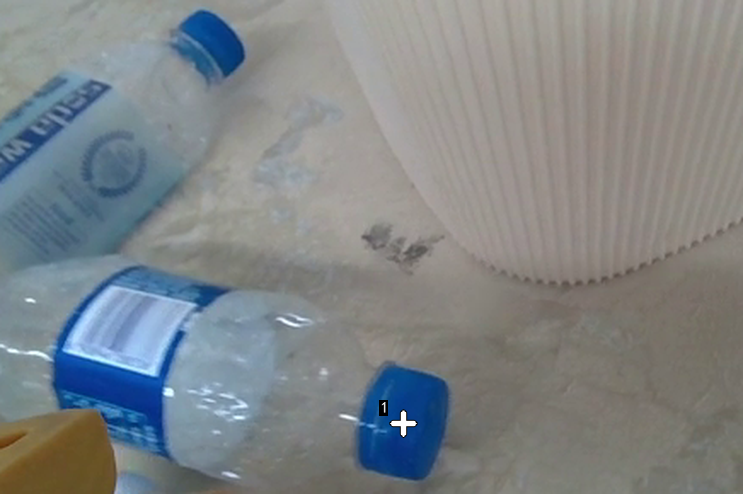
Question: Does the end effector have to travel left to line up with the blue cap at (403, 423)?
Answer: yes

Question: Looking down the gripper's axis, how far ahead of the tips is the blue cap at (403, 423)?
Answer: It's 0.068 m.

